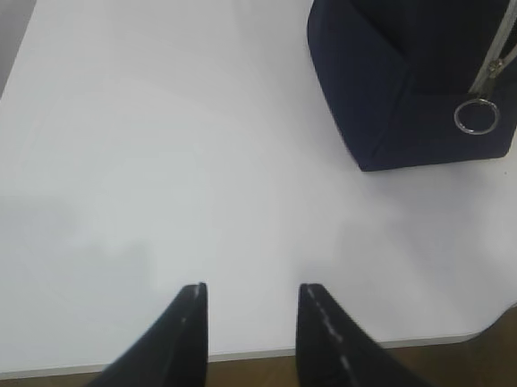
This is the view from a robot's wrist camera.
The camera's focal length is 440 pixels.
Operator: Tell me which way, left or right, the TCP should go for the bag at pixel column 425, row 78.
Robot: right
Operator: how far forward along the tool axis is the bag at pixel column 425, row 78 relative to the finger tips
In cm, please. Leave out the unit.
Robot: 23.1
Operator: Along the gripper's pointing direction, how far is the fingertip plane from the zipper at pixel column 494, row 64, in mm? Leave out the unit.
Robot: 227
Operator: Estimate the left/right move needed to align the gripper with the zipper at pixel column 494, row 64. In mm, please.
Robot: right 172
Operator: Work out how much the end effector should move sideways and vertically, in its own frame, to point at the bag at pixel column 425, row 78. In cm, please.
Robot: right 12.7 / up 4.0
